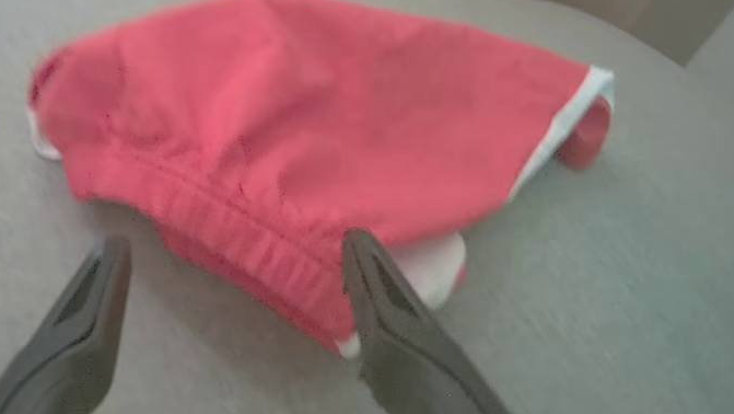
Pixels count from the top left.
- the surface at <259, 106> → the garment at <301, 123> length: 22 mm.
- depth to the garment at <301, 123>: 176 mm.
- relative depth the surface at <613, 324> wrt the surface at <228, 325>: 90 mm.
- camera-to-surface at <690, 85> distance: 575 mm.
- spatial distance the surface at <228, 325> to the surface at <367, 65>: 112 mm.
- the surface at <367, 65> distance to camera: 214 mm.
